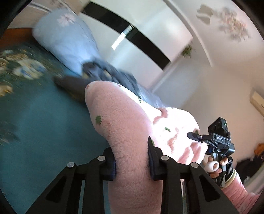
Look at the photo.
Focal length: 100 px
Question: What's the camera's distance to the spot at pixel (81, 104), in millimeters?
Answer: It's 335 mm away.

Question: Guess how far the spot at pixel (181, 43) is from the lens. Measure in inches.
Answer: I'd estimate 61.9 in.

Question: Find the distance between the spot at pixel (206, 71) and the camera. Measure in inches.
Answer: Depth: 91.7 in.

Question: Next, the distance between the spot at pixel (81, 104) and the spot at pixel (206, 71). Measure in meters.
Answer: approx 3.456 m

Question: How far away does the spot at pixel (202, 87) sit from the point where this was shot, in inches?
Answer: Somewhere near 92.5 in.

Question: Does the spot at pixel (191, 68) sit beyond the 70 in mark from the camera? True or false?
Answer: true

